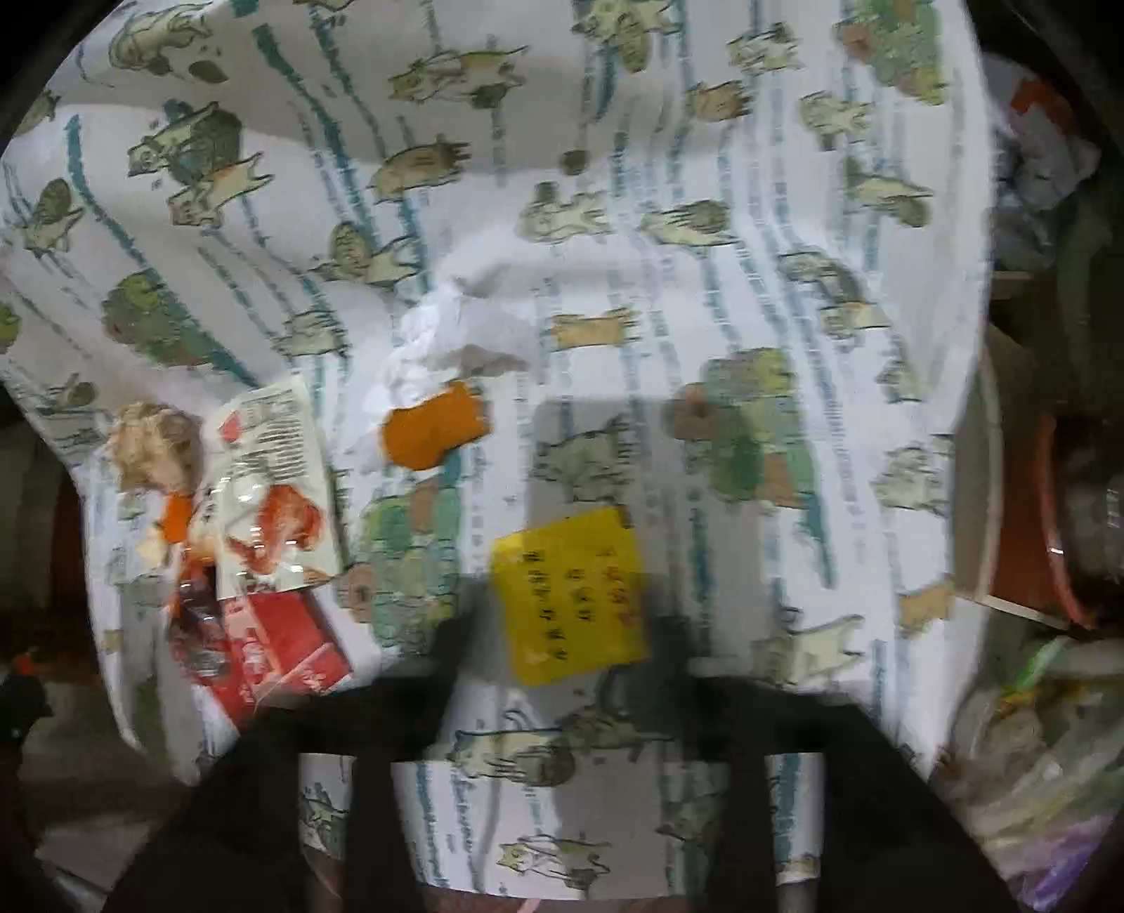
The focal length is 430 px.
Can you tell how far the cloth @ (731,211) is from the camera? approximately 18.7 cm
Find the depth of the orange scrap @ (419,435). approximately 17.1 cm
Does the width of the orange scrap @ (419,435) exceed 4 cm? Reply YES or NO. NO
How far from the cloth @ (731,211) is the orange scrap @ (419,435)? approximately 19.5 cm
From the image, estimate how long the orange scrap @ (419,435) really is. approximately 4.5 cm
